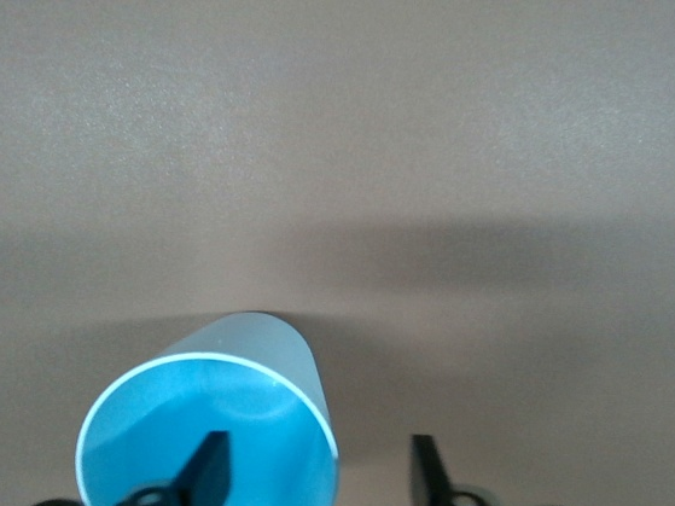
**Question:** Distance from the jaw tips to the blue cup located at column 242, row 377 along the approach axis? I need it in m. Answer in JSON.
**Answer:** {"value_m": 0.052}

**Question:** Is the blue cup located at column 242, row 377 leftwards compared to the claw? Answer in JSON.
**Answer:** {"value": true}

